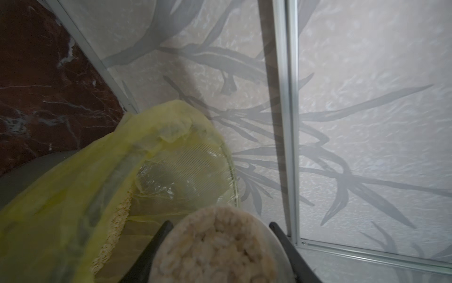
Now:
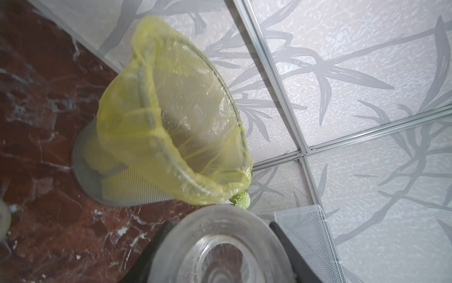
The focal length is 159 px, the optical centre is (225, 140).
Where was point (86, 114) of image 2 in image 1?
[37, 143]
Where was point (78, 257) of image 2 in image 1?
out of view
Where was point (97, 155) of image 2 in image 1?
out of view
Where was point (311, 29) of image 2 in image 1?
[352, 143]
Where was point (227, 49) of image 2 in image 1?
[249, 121]
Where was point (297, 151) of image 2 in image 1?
[287, 236]
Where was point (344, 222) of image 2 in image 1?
out of view
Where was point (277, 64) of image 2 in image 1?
[300, 156]
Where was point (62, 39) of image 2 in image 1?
[55, 37]
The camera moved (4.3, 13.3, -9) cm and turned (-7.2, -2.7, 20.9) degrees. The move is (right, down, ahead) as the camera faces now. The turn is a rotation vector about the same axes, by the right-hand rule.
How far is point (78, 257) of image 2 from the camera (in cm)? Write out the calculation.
Same point in image 1: out of view, so can't triangulate
Depth by eye ≈ 28.6 cm
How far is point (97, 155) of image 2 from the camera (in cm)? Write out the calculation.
Same point in image 1: out of view, so can't triangulate
Depth by eye ≈ 25.8 cm
